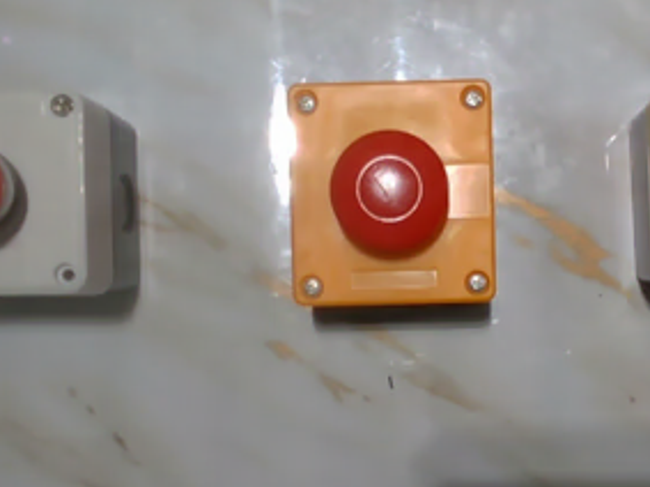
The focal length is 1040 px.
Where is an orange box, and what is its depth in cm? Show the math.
Pixel: (393, 138)
Edge pixels: (391, 84), (394, 304)
Apparent span = sqrt((394 - 391)^2 + (304 - 84)^2) = 220 px
Real span ≈ 7.9 cm
Depth = focal length * real span / apparent span = 1040 * 7.9 / 220 = 37.3 cm
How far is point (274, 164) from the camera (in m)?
0.43
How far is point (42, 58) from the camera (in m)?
0.43
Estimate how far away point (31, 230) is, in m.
0.37
